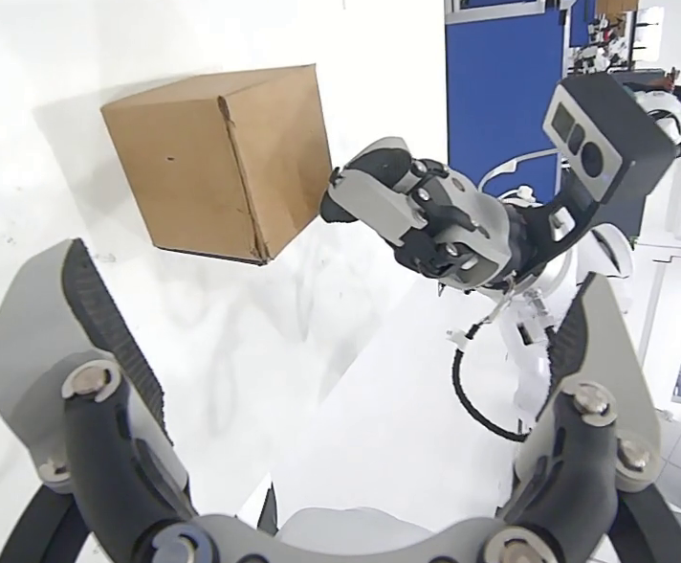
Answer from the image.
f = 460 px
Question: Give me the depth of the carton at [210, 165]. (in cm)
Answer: Looks like 21.0 cm.

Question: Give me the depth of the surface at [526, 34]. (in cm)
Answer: Looks like 101.5 cm.

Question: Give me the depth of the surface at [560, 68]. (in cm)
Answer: Looks like 102.0 cm.

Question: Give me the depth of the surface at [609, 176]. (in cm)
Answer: Looks like 21.2 cm.

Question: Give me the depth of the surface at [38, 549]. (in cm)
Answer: Looks like 7.3 cm.

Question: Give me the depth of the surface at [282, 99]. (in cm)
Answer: Looks like 22.0 cm.

